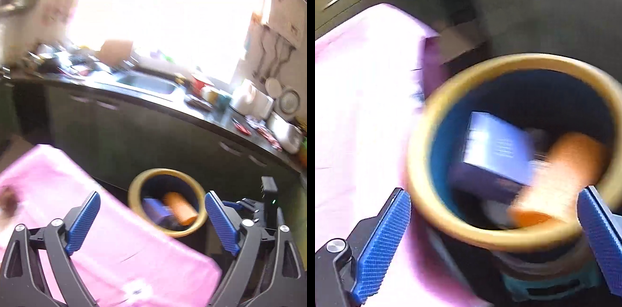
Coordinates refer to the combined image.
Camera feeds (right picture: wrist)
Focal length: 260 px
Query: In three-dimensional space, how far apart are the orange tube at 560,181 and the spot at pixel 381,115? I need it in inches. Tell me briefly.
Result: I'd say 7.8 inches.
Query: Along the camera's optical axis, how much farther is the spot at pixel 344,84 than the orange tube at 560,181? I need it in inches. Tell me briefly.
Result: Just about 3.5 inches.
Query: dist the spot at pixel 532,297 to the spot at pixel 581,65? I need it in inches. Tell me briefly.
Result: About 24.1 inches.
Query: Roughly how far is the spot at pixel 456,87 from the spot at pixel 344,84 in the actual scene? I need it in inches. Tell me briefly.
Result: Estimated: 6.3 inches.
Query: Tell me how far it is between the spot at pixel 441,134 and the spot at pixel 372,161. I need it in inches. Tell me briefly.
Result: It comes to 4.2 inches.
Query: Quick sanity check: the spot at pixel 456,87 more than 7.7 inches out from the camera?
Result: Yes
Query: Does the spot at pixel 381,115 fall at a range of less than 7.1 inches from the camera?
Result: No
